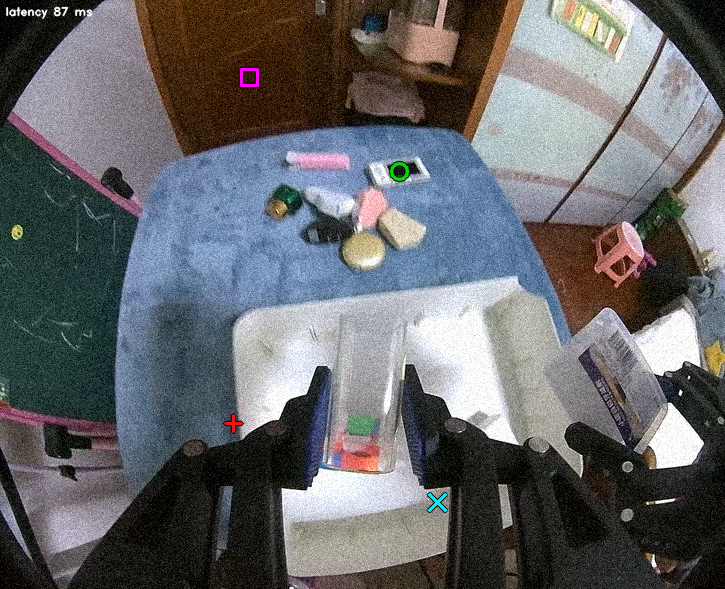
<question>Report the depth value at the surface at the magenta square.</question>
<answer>About 873 millimeters</answer>
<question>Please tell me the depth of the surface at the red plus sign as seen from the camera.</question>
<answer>About 261 millimeters</answer>
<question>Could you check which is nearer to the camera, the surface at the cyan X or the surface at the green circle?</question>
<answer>The surface at the cyan X</answer>
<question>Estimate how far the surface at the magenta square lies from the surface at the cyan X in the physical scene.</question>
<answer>About 1517 millimeters</answer>
